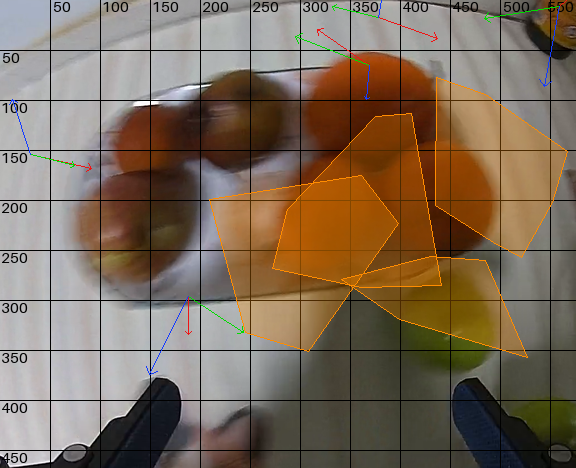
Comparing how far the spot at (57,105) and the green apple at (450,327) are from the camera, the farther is the spot at (57,105).
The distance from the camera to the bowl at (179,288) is 21 cm.
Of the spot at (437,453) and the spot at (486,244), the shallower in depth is the spot at (437,453).
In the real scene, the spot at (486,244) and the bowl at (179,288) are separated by 21 cm, point to point.
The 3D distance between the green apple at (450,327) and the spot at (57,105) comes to 39 cm.
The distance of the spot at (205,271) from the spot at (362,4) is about 29 cm.
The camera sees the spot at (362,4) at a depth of 28 cm.
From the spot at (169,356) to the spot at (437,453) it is 20 cm.
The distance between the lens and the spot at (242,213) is 23 cm.
